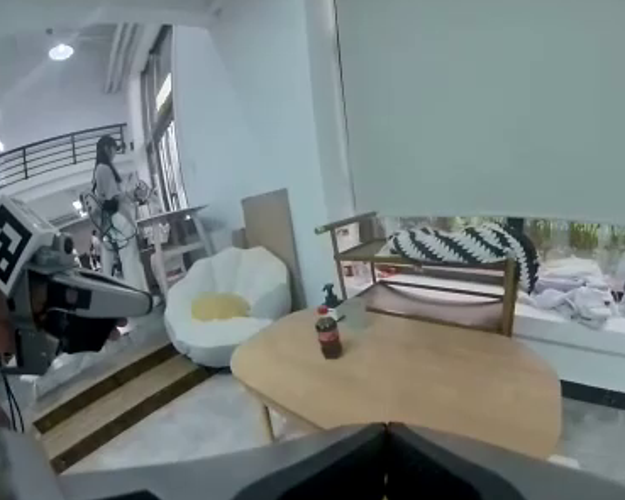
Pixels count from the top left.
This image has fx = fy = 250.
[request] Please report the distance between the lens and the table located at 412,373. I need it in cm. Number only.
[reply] 55.3
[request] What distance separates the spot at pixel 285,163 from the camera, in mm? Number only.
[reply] 1638
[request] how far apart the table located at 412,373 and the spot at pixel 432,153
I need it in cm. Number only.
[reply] 101.4
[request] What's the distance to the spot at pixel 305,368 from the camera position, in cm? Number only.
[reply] 69.5
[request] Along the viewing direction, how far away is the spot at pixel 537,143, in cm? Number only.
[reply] 75.0
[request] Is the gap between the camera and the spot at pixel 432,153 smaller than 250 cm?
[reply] yes
